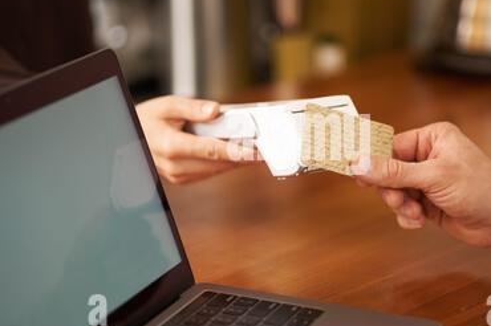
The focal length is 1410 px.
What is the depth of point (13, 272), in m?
1.104
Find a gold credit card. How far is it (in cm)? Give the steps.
Position in the image: (341, 139)
Edges: (301, 138), (390, 139)
Span in pixels = √((390 − 301)² + (139 − 138)²) = 89 px
Actual span ≈ 8.2 cm
Depth = focal length × actual span / span in pixels = 1410 × 8.2 / 89 = 129.9 cm
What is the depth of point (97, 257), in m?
1.173
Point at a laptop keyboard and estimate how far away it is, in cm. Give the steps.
Position in the image: (240, 320)
Edges: (177, 322), (323, 312)
Span in pixels = √((323 − 177)² + (322 − 312)²) = 146 px
Actual span ≈ 12.4 cm
Depth = focal length × actual span / span in pixels = 1410 × 12.4 / 146 = 119.8 cm
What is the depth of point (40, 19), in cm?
191.7
